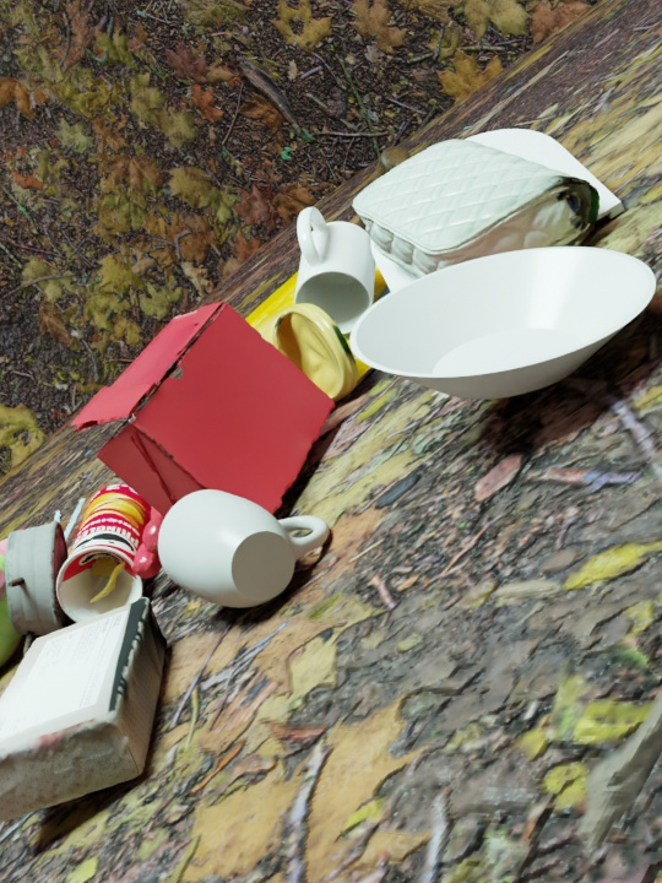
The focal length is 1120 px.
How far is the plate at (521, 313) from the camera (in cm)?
66.9
